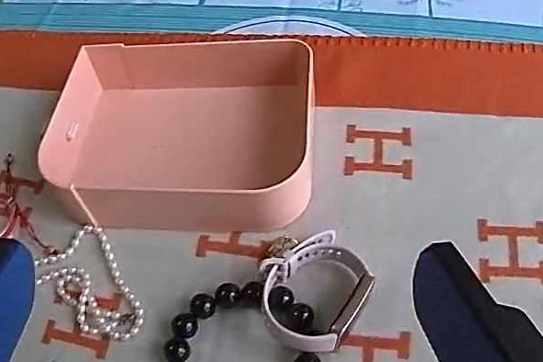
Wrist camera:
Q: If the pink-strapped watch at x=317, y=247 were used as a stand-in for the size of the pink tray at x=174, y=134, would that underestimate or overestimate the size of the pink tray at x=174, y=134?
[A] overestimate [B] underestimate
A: [B]
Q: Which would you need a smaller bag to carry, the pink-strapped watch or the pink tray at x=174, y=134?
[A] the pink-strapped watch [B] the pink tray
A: [A]
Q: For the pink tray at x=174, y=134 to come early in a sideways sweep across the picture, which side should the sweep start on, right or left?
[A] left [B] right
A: [A]
